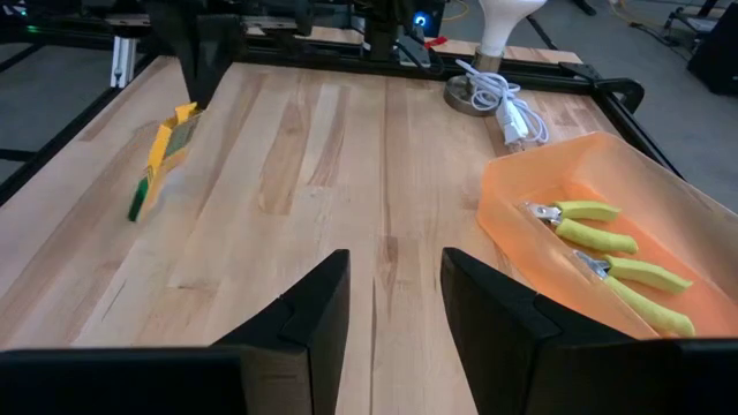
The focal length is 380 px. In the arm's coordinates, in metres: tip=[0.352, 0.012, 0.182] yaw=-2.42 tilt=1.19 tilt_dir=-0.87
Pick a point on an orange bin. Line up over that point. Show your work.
Orange bin: at (590, 167)
Going straight down, the gripper lands: below the picture
Gap right in the picture ≈ 0.258 m
Gap up in the picture ≈ 0.281 m
Picture right, in the arm's axes = (cos(yaw), sin(yaw)) = (cos(-2.42), sin(-2.42)) = (-0.751, -0.661)
Picture up, in the arm's axes = (-sin(yaw), cos(yaw)) = (0.661, -0.751)
Move = gap right × picture right + gap up × picture up = 0.258 × (-0.751, -0.661) + 0.281 × (0.661, -0.751) = (-0.008, -0.382) m
Target = tip + move = (0.352, 0.012) + (-0.008, -0.382) = (0.344, -0.370) m
Distance to move = √((-0.008)² + (-0.382)²) = 0.382 m
Already lined up (within 0.02 m)? 0.382 ≥ 0.02, so no
